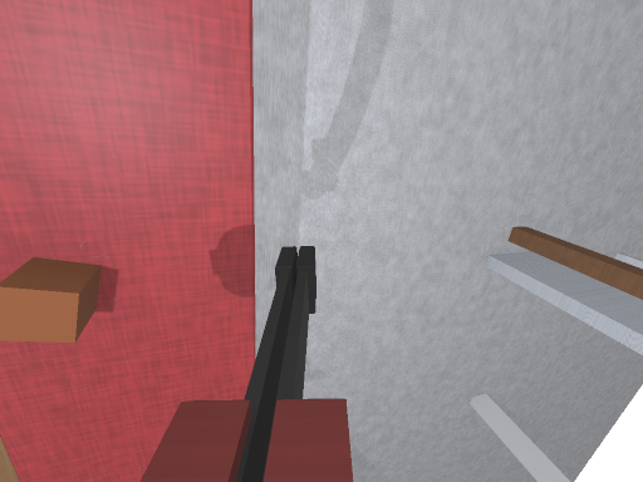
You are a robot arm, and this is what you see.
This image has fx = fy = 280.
> Homework: in the wrist camera image, how far above or below the gripper axis is the block, in cm?
down by 1.6
> Compute the x-y correction (gripper frame, no approach) needed to point the gripper at pixel x=59, y=50. [cm]
left by 10.9 and up by 9.5
> Is the gripper pointing at pixel x=88, y=280 tightly enough, meaning within 5 cm?
No.
> Tell me how far into the scene the block sits, measured from the camera. [cm] Number only.
14.0
> Pixel x=215, y=387 is how far from the camera, in cm? Number only.
23.3
> Could you tell me the side and height adjustment to line the gripper up with pixel x=215, y=387, in cm?
left by 7.7 and down by 13.5
> Must the end effector translate rightward to align with the block?
No.
> How far forward, along the gripper's axis, is pixel x=59, y=50 from the tips of the jaws, in cm? Number only.
3.0
